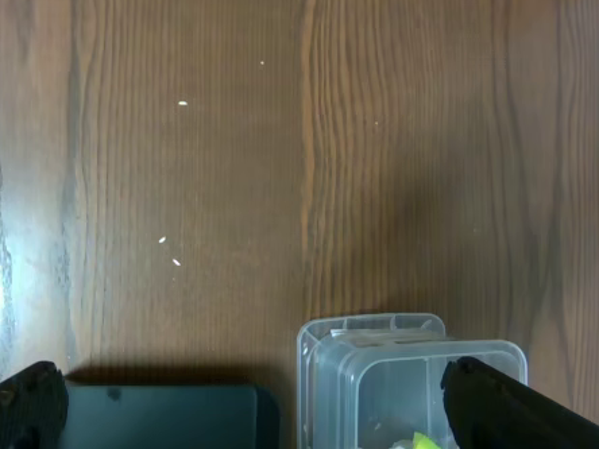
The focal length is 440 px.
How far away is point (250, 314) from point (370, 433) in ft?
0.50

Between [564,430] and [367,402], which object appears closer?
[564,430]

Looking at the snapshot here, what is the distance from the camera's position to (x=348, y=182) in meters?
0.40

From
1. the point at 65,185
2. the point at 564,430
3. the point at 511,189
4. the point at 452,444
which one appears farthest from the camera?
the point at 511,189

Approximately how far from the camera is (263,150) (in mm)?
380

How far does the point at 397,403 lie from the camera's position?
40.5 centimetres

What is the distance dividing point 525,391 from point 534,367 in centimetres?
44.3

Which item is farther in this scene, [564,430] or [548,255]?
[548,255]

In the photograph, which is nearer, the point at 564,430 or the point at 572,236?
the point at 564,430

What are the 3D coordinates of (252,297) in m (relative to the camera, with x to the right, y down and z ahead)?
(-0.041, 0.062, 0.372)

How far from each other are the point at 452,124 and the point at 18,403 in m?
0.44

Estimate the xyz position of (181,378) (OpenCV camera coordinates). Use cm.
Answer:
(-9.8, 12.7, 35.1)

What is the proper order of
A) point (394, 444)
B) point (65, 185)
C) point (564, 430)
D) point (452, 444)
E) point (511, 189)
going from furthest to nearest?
point (511, 189) > point (452, 444) > point (394, 444) > point (65, 185) > point (564, 430)

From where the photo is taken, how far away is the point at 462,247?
439mm

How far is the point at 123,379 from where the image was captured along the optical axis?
0.34 m

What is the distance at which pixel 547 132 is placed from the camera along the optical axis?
1.560 ft

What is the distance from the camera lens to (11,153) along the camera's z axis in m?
0.32

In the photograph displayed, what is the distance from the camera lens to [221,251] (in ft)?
1.20

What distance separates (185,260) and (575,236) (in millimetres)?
398

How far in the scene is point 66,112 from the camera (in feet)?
1.08

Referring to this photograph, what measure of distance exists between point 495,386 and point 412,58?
402mm

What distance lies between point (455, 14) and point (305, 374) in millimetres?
372

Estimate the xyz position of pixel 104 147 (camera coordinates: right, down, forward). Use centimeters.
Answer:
(-15.7, -6.2, 33.8)
